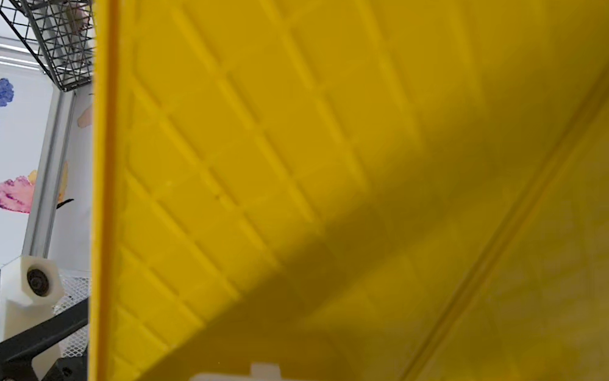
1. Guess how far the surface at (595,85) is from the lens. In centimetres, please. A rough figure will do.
~6 cm
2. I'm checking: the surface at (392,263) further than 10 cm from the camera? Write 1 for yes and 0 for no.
0
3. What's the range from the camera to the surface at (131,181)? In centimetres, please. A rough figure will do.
~6 cm
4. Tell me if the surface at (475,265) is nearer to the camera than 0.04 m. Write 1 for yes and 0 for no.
0
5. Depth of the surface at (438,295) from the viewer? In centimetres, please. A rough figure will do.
~9 cm
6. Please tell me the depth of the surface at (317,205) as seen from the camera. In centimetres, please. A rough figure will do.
~7 cm
